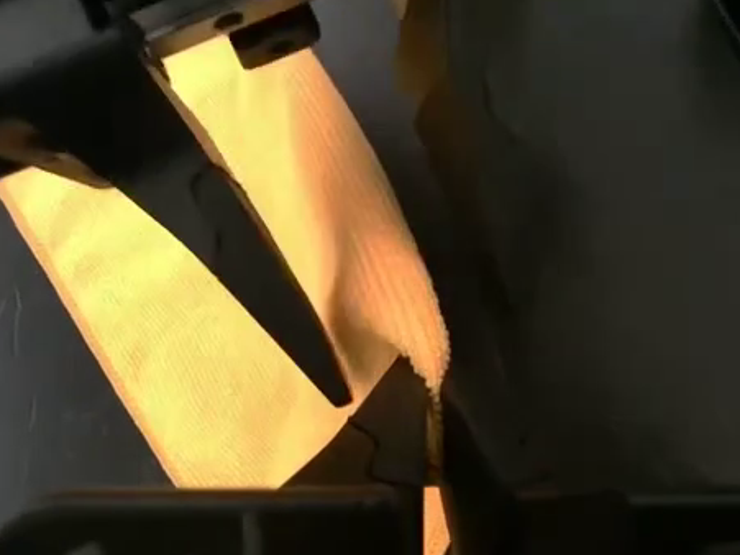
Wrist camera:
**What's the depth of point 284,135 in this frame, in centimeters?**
19.1 cm

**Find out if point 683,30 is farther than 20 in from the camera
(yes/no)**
no

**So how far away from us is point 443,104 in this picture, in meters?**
0.213 m

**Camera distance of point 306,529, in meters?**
0.035 m

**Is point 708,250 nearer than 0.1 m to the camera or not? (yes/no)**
no

